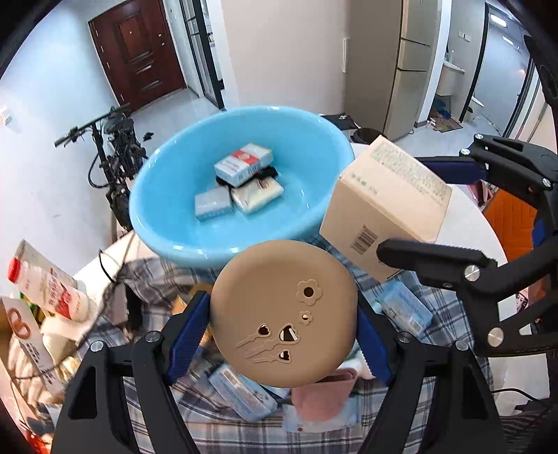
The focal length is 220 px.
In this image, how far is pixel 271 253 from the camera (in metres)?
0.104

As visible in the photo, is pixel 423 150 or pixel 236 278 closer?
pixel 236 278

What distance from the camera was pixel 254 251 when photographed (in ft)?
0.349

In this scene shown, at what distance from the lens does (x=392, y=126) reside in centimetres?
138.1

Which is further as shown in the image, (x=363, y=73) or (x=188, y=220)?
(x=363, y=73)

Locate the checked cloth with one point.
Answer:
(244, 433)

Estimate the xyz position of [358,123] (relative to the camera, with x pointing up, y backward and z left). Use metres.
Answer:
(0.983, -1.604, -0.698)

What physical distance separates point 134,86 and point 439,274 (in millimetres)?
4061

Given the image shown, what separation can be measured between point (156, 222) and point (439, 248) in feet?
0.897

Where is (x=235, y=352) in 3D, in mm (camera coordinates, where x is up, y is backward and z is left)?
(-60, -97, 22)

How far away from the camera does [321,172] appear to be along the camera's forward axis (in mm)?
304

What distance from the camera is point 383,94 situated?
1.191m

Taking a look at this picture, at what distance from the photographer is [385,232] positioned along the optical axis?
9.4cm

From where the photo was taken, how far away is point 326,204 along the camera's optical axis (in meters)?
0.192

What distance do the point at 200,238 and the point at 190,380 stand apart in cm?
21.1

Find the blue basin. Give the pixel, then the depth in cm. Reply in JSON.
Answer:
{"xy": [167, 182], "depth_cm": 30.0}

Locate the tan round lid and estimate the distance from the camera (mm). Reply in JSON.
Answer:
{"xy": [265, 290], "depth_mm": 102}

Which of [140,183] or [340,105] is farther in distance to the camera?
[340,105]

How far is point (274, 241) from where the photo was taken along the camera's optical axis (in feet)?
0.356

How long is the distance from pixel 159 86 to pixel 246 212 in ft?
12.541
